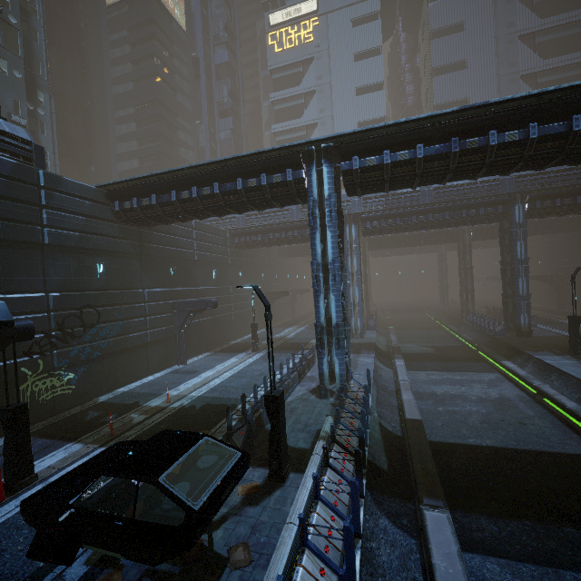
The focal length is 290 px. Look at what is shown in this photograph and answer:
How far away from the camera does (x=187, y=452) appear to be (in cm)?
583

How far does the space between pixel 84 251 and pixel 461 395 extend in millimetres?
22354

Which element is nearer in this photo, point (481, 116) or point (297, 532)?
point (297, 532)

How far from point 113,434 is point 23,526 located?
177 inches

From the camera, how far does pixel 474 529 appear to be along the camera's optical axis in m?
7.60

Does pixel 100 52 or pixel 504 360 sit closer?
pixel 504 360

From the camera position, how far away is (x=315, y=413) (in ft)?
41.2

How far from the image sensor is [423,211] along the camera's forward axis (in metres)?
25.9

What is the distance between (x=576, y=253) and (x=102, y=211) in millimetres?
51675

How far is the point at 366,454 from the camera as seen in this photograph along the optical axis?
9.30m

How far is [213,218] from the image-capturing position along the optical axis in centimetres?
3186

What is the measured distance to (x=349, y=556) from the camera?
512 cm

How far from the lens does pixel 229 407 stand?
35.0 feet

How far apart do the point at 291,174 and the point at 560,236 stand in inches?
1779

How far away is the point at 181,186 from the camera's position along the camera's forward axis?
626 inches

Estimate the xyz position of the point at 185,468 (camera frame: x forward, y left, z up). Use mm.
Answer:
(6133, 2214, -3766)

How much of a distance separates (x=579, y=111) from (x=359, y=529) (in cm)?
1563

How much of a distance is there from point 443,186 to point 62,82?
53.8 meters

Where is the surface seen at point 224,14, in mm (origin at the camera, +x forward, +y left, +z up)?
(53000, 12008, 50433)

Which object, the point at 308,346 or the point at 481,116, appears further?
the point at 308,346

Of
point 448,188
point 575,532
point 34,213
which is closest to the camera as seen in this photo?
point 575,532

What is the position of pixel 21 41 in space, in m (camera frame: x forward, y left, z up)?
(25.89, 23.99, 22.21)

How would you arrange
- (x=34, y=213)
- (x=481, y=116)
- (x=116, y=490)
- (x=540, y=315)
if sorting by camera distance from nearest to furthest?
1. (x=116, y=490)
2. (x=481, y=116)
3. (x=34, y=213)
4. (x=540, y=315)
